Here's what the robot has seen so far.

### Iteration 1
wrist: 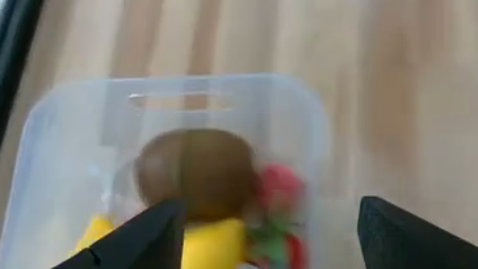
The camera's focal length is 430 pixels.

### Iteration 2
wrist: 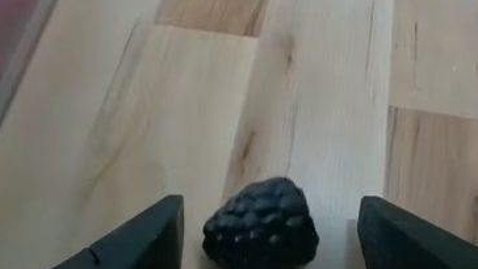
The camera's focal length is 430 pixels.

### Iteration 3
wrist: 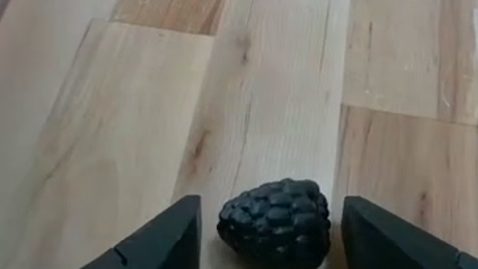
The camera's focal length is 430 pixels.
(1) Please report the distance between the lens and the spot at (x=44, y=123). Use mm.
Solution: Looks like 127 millimeters.
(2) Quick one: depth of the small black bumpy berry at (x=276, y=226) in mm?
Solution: Looks like 100 millimeters.
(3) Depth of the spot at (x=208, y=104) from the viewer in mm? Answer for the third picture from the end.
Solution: I'd estimate 283 millimeters.
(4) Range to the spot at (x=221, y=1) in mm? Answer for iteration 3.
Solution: I'd say 151 millimeters.
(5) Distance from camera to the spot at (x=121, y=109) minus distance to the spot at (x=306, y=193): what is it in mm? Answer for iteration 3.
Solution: The spot at (x=121, y=109) is farther by 25 millimeters.
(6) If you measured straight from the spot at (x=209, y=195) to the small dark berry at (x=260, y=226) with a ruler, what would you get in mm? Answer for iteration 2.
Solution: Approximately 25 millimeters.
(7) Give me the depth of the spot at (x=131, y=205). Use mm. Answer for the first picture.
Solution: 262 millimeters or so.
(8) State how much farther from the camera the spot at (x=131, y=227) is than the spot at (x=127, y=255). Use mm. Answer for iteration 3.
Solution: The spot at (x=131, y=227) is 43 millimeters farther back.
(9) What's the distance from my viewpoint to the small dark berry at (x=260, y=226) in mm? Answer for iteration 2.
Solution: Looks like 97 millimeters.
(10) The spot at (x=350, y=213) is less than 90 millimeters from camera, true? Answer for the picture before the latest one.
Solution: nope
